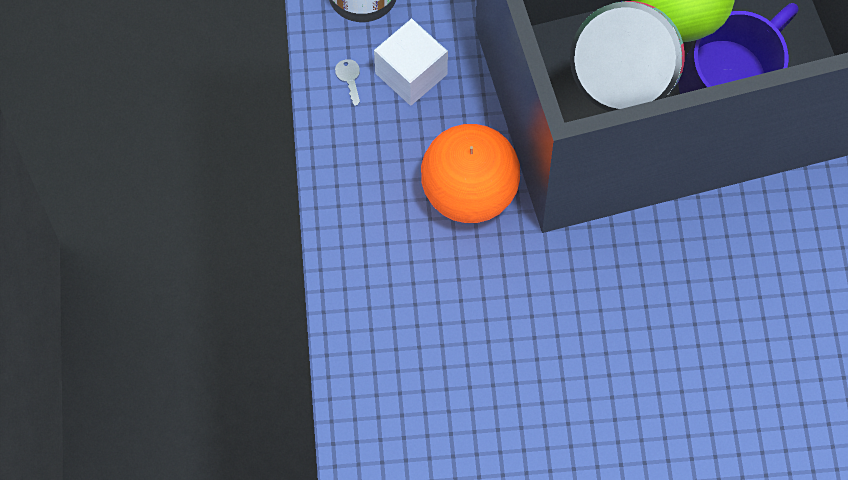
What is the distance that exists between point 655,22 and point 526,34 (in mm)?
98

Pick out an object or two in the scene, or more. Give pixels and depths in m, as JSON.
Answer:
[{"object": "cube", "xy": [411, 62], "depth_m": 1.617}]

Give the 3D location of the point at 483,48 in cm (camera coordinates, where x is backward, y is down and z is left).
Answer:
(-166.3, -16.3, -5.1)

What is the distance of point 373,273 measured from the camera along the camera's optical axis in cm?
158.9

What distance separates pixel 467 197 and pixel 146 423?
871mm

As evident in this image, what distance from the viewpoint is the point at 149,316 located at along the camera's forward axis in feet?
7.725

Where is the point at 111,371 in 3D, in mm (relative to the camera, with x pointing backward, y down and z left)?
(-2327, 157, 373)

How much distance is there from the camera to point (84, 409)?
7.571ft

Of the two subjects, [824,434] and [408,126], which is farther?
[408,126]

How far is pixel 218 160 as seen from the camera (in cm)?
243.8

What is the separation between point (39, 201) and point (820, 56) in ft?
3.276

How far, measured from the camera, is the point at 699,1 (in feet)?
4.894

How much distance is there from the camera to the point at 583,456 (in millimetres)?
1526

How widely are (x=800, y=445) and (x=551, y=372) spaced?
203 millimetres

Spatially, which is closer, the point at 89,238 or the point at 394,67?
the point at 394,67

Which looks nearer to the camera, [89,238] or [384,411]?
[384,411]

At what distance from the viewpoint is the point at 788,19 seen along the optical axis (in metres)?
1.572

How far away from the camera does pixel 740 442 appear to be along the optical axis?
153.0 cm
